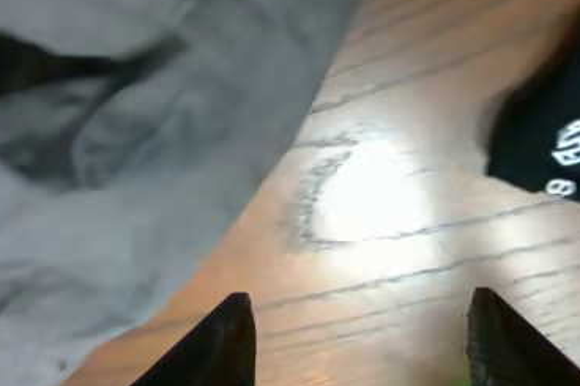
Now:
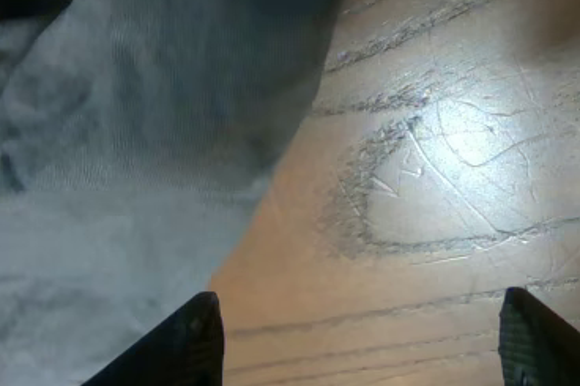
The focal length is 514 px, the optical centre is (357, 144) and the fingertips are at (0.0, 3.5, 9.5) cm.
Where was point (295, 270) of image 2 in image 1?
[252, 262]
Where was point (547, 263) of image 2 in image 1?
[431, 256]
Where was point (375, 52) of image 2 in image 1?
[325, 109]
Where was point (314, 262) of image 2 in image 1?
[267, 256]
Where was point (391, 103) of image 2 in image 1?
[333, 142]
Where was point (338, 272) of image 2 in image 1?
[285, 264]
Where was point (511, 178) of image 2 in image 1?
[408, 196]
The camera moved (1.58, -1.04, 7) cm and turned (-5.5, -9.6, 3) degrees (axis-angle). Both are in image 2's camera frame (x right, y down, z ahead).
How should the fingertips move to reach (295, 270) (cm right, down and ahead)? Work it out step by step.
Match in image 1: (252, 262)
Lens distortion: small
With the camera's turn undone = (252, 262) rotated by (5.5, 9.6, -3) degrees = (345, 212)
Disparity in y = 212 - 270 = -58 px
Pixels from centre = 212 - 144 = 68 px
Depth = (focal length * move down - pixels from centre * move ahead) / disparity = (514 * (-1.04) - 68 * 7) / (-58) = (-534.56 - 476) / (-58) = -1010.56 / (-58) = 17.4 cm
Right of the camera = (x - centre x) * depth / focal length = (295 - 357) * 17.4 / 514 = -2.1 cm
Down from the camera = (y - centre y) * depth / focal length = (270 - 144) * 17.4 / 514 = 4.3 cm
Offset = (right, down, depth) - fingertips = (-2.1, 4.3, 17.4) - (0.0, 3.5, 9.5) = (-2.1, 0.8, 7.9) cm
Would closing now pinch that exact spot? no
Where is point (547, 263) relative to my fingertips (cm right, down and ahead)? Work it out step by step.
Match in image 1: (431, 256)
Lens distortion: small
With the camera's turn undone = (431, 256) rotated by (5.5, 9.6, -3) degrees = (525, 202)
Disparity in y = 202 - 263 = -61 px
Pixels from centre = 202 - 144 = 58 px
Depth = (focal length * move down - pixels from centre * move ahead) / disparity = (514 * (-1.04) - 58 * 7) / (-61) = (-534.56 - 406) / (-61) = -940.56 / (-61) = 15.4 cm
Right of the camera = (x - centre x) * depth / focal length = (547 - 357) * 15.4 / 514 = 5.7 cm
Down from the camera = (y - centre y) * depth / focal length = (263 - 144) * 15.4 / 514 = 3.6 cm
Offset = (right, down, depth) - fingertips = (5.7, 3.6, 15.4) - (0.0, 3.5, 9.5) = (5.7, 0.1, 5.9) cm
Would closing now pinch that exact spot? no
